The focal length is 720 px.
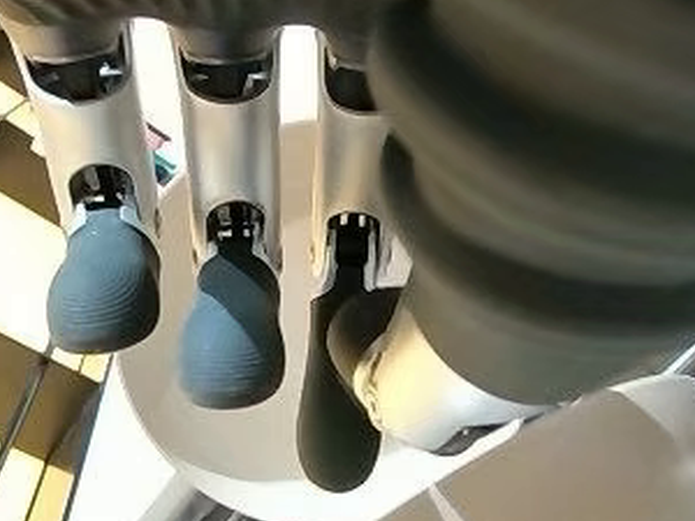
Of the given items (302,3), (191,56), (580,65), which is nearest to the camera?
(580,65)

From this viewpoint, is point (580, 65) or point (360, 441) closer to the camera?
point (580, 65)

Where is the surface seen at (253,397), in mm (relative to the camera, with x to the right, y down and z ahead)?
(-17, 25, 128)

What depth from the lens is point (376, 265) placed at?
142mm

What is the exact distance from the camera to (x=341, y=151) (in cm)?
13.8

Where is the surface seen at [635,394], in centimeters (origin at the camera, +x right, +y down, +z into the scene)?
(6.8, 3.3, 17.9)

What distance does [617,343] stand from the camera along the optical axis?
0.071m

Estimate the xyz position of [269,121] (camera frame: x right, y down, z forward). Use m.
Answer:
(-0.015, -0.025, 0.142)

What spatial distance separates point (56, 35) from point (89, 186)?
3.1 cm

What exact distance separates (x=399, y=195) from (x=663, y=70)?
29 millimetres

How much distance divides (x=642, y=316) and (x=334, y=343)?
2.34 inches

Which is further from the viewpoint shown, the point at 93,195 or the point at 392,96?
the point at 93,195

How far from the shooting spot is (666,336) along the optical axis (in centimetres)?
7.0

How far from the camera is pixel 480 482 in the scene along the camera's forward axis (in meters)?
0.175

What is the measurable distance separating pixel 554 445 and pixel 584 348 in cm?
11.0

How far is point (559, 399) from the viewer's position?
0.090m

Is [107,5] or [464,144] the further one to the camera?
[107,5]

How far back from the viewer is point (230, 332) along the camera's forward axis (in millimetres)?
129

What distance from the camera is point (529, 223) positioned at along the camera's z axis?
64 millimetres

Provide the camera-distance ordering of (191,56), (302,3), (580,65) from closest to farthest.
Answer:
(580,65) < (302,3) < (191,56)

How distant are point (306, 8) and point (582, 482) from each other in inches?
5.10

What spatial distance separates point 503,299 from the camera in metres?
0.071
